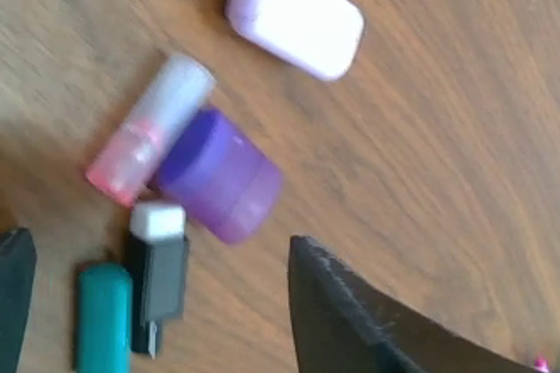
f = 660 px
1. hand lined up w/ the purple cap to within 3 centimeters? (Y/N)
Y
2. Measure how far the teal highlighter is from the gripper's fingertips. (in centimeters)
3.1 centimeters
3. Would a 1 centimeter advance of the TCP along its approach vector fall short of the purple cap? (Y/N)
Y
